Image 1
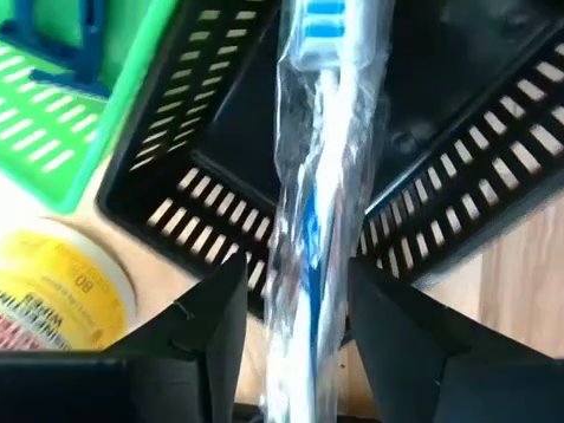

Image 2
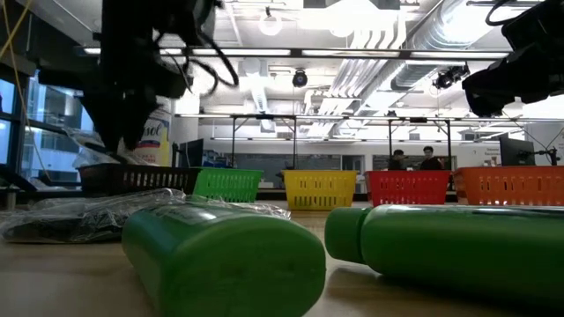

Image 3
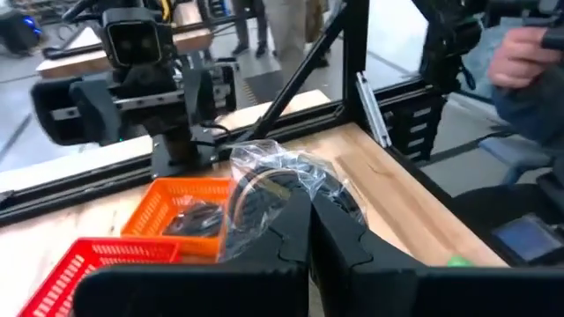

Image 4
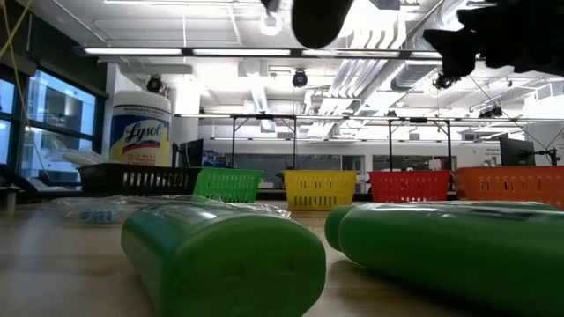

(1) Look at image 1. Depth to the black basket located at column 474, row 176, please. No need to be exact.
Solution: 13 cm
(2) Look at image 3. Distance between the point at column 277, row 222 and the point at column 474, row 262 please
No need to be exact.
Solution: 45 cm
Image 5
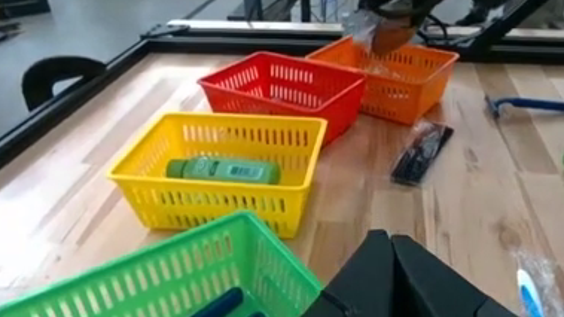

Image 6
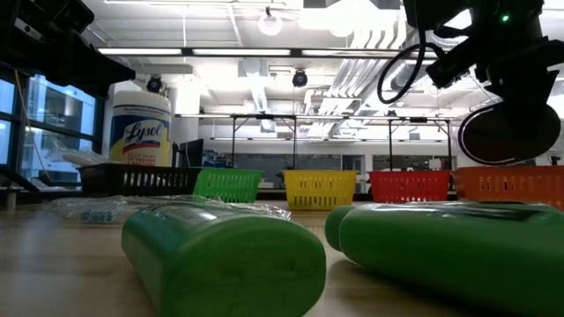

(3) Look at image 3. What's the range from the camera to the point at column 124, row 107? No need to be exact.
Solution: 30 cm
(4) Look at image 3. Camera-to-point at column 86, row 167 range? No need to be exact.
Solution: 81 cm
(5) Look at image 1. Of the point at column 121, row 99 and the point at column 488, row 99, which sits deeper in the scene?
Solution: the point at column 488, row 99
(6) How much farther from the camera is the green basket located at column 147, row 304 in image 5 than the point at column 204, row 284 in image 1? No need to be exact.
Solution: 27 cm
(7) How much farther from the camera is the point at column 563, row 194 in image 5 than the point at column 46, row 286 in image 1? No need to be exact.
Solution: 26 cm
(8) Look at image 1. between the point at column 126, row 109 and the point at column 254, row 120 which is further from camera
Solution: the point at column 254, row 120
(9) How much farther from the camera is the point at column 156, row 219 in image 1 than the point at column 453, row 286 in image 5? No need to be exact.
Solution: 8 cm
